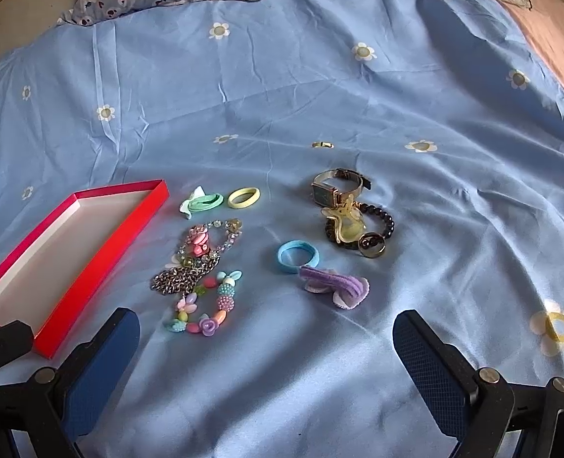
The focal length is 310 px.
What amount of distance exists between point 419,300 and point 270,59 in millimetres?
574

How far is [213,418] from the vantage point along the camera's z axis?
0.142 m

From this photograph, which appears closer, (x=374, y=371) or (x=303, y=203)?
(x=374, y=371)

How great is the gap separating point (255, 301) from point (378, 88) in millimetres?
489

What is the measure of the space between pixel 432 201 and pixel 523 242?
0.102 meters

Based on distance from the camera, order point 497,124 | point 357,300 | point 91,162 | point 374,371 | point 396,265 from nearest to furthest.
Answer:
point 374,371, point 357,300, point 396,265, point 497,124, point 91,162

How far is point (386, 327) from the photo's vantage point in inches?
6.69

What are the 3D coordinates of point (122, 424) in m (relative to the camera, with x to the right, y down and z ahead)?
(-0.096, 0.122, 0.140)

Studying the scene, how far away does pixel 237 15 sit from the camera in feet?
1.859

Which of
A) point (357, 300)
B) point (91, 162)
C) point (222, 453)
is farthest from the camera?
point (91, 162)

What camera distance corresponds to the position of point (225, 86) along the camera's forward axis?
59.1 centimetres

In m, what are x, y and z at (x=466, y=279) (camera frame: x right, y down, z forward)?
(0.131, 0.036, 0.186)

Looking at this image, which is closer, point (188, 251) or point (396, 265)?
point (396, 265)

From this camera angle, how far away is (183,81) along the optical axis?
599 millimetres

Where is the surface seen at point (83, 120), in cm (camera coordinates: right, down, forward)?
(-47.8, -26.4, 59.0)

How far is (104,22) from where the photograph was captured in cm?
55.5

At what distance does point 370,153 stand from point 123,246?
313 millimetres

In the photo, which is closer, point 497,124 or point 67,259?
point 67,259

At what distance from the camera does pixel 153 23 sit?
0.564 meters

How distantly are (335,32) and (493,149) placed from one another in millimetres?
395

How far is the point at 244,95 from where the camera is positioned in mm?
583

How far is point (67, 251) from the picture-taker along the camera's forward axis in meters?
0.342

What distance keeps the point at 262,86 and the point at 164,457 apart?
618mm
